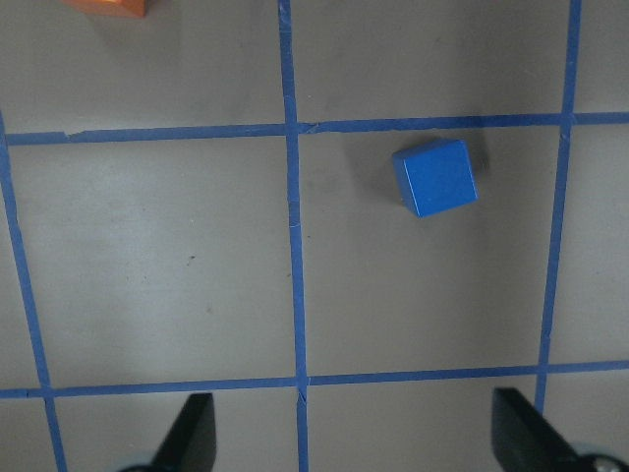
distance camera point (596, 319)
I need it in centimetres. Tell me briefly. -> Somewhere near 44.0 cm.
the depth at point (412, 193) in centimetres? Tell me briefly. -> Roughly 35.5 cm.
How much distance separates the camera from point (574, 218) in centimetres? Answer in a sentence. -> It's about 41.5 cm away.
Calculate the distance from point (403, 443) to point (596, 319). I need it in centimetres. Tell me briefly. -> Around 22.6 cm, point to point.
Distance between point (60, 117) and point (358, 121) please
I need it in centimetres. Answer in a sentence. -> I get 24.9 cm.
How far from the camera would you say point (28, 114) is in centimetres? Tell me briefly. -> Somewhere near 37.9 cm.
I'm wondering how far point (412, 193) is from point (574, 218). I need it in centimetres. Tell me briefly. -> 17.2 cm
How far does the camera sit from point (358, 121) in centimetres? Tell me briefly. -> 38.9 cm from the camera.
